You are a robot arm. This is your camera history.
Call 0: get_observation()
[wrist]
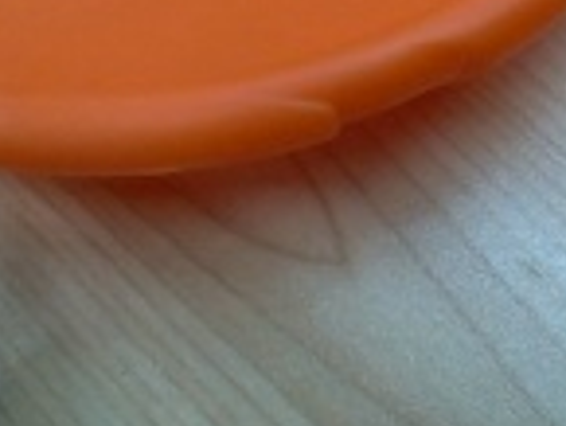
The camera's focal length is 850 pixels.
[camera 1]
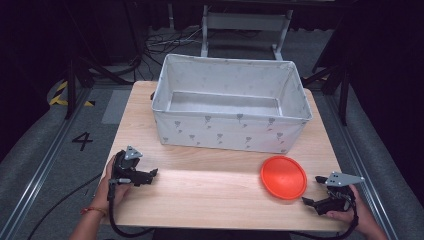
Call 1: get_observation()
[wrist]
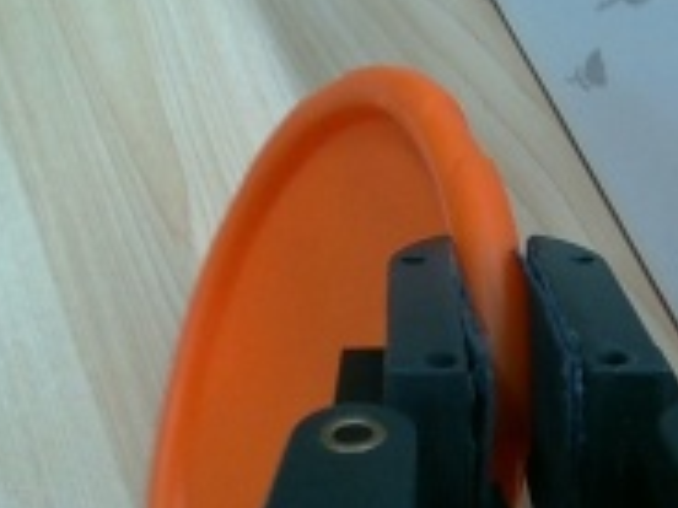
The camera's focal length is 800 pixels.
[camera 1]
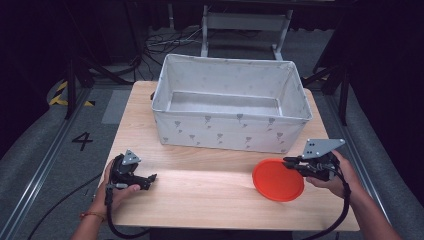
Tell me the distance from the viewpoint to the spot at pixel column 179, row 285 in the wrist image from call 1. approx. 240 mm
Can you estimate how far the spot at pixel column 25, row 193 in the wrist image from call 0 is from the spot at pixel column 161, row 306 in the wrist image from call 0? approx. 24 mm
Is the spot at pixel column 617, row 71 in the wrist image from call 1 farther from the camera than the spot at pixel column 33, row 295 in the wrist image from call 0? yes
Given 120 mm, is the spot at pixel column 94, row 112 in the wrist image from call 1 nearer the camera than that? no
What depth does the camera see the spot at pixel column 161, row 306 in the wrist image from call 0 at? approx. 102 mm
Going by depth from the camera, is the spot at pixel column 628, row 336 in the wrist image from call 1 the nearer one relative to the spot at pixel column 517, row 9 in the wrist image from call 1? yes
